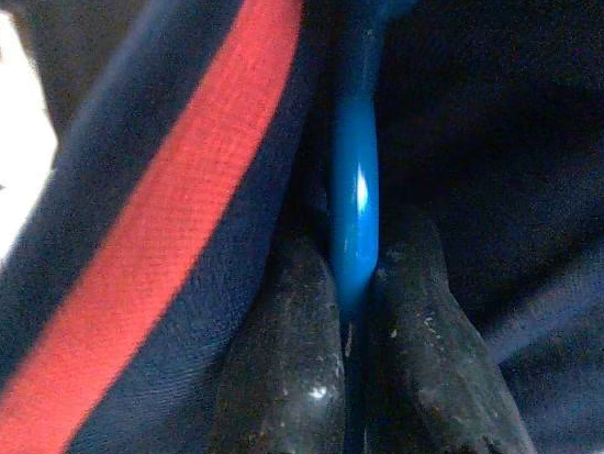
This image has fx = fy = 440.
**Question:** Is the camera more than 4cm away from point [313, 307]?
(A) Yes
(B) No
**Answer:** A

